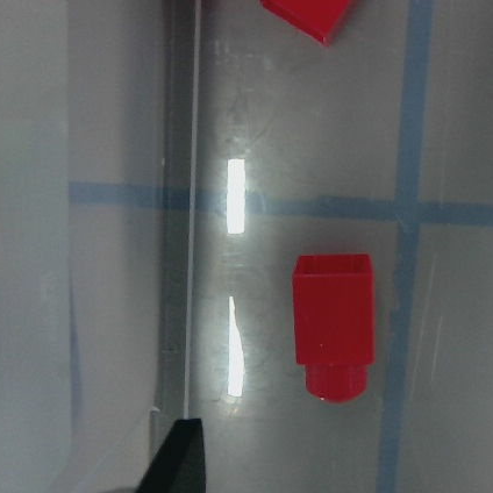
Prompt: Is the red block less than 3 inches away from the gripper tips or not? True or false?
Response: true

